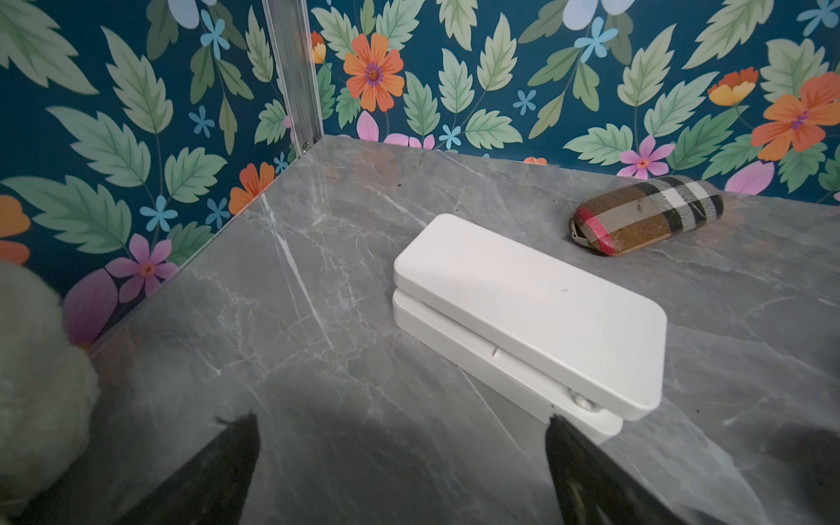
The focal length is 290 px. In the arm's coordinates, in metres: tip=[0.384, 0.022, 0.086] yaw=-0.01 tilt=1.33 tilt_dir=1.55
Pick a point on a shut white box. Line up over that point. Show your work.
Shut white box: pixel (522, 309)
Going straight down, the gripper lands at: (401, 496)
Gap right in the image ≈ 0.064 m
Gap up in the image ≈ 0.067 m
Image right, in the arm's axes = (cos(yaw), sin(yaw)) = (cos(-0.01), sin(-0.01)) = (1.000, -0.010)
Image up, in the arm's axes = (-sin(yaw), cos(yaw)) = (0.010, 1.000)
Move = gap right × image right + gap up × image up = 0.064 × (1.000, -0.010) + 0.067 × (0.010, 1.000) = (0.065, 0.066) m
Target = tip + move = (0.384, 0.022) + (0.065, 0.066) = (0.449, 0.088) m
Distance to move = √(0.065² + 0.066²) = 0.093 m
Lined up already (within 0.02 m)? 0.093 ≥ 0.02, so no
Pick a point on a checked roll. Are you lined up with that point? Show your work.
Checked roll: pixel (650, 213)
Going straight down, the gripper lands at: (401, 496)
Gap right in the image ≈ 0.215 m
Gap up in the image ≈ 0.181 m
Image right, in the arm's axes = (cos(yaw), sin(yaw)) = (cos(-0.01), sin(-0.01)) = (1.000, -0.010)
Image up, in the arm's axes = (-sin(yaw), cos(yaw)) = (0.010, 1.000)
Move = gap right × image right + gap up × image up = 0.215 × (1.000, -0.010) + 0.181 × (0.010, 1.000) = (0.217, 0.179) m
Target = tip + move = (0.384, 0.022) + (0.217, 0.179) = (0.601, 0.201) m
Distance to move = √(0.217² + 0.179²) = 0.281 m
Lined up (within 0.02 m)? 0.281 ≥ 0.02, so no
